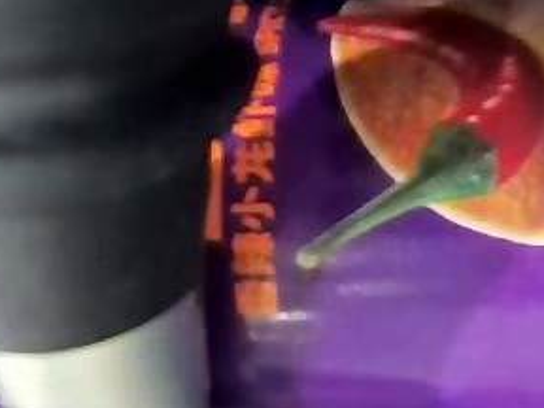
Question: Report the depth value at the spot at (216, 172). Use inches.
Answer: 3.0

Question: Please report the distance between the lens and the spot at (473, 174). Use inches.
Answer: 2.9

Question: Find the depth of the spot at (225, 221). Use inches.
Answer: 3.0

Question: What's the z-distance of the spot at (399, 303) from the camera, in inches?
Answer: 2.9

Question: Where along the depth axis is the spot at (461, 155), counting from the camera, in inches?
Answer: 2.9

